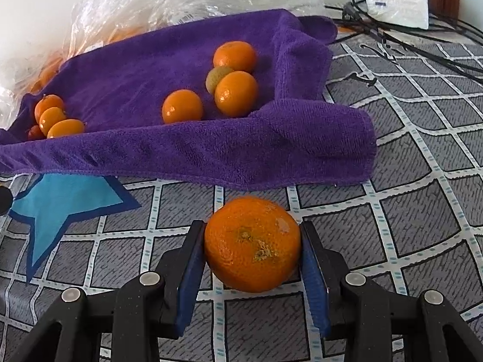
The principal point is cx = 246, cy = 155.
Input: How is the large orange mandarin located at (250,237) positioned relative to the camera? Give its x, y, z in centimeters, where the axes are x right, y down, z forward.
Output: (-0.1, 2.9, 9.8)
